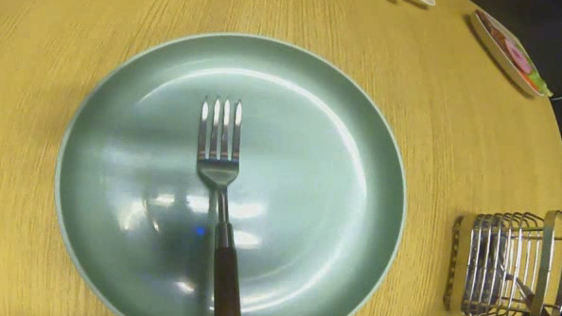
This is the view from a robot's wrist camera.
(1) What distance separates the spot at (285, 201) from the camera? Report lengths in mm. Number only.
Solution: 186
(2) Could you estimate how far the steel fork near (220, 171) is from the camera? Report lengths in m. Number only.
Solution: 0.170
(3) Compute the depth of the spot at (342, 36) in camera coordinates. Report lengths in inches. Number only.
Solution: 10.6
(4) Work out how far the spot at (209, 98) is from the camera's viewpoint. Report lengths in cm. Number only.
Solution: 18.7
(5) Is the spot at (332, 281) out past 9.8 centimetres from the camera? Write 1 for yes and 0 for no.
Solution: 1
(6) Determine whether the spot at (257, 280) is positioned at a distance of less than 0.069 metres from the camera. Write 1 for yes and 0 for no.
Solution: 0
